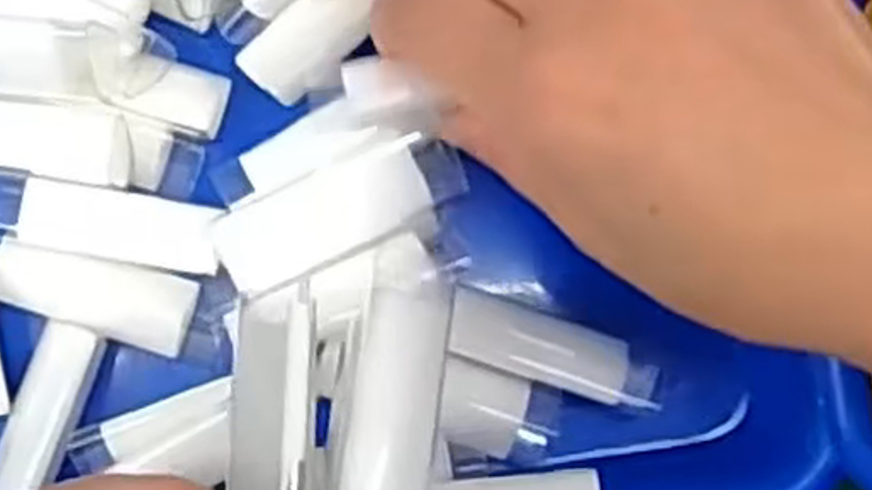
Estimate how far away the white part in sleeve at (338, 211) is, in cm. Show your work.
Edges: (220, 263), (428, 174)
Real size ~ 5.8 cm
Size in the image = sqrt((428 - 220)**2 + (263 - 174)**2) = 226 px
Focal length ~ 1210 px
Depth = focal length * real size / size in the image = 1210 * 5.8 / 226 = 31.1 cm
